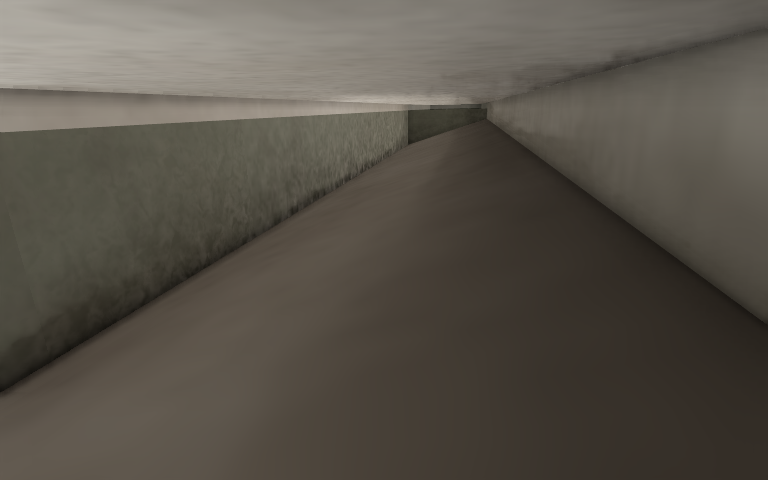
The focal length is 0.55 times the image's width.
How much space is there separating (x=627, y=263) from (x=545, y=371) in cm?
15.9

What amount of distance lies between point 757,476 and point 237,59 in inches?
15.39

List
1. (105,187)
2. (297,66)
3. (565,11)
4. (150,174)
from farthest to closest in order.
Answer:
(150,174), (105,187), (297,66), (565,11)

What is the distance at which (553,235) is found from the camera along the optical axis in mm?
489

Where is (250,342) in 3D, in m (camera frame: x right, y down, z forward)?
(-0.149, 0.115, 0.480)

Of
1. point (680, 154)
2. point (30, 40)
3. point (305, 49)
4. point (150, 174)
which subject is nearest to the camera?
point (30, 40)

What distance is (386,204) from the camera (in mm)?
1119

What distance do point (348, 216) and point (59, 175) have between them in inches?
24.33

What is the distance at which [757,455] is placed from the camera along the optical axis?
0.563ft

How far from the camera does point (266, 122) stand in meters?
1.403

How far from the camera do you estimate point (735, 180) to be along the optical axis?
273mm

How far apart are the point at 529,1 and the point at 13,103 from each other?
0.756 metres

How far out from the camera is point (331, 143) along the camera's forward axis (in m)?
2.071

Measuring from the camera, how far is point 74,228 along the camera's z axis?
0.729 metres

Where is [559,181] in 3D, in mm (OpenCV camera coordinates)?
(298, -99, 730)

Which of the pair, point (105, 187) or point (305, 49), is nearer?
point (305, 49)

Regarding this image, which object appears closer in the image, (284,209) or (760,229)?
(760,229)

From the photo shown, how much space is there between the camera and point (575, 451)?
7.94 inches

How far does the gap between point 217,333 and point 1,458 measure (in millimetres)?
224

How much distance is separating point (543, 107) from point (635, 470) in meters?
0.953

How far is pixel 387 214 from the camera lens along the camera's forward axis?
3.189 feet

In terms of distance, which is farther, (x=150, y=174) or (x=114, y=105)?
(x=150, y=174)

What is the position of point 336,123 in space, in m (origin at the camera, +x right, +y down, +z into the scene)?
(-0.236, -0.580, 2.138)
